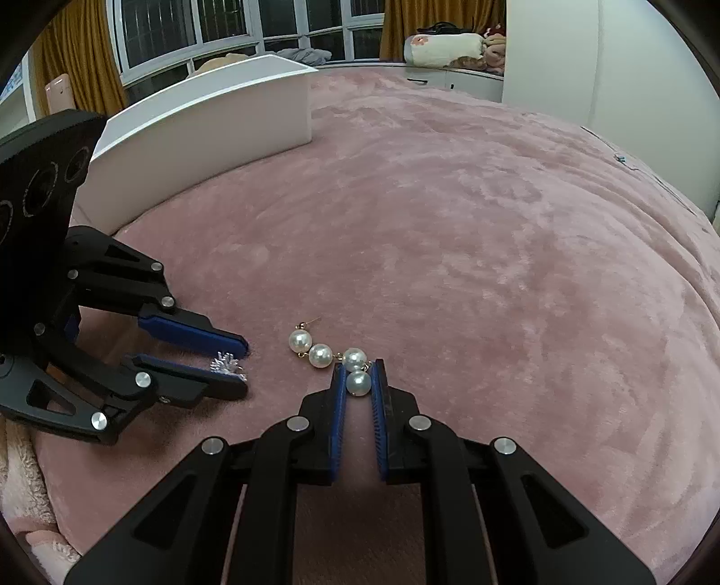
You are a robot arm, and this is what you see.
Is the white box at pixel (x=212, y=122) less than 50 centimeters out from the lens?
yes
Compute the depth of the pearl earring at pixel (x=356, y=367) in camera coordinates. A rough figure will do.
It's 12 centimeters away.
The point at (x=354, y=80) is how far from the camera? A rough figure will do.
Estimated at 47 centimeters.
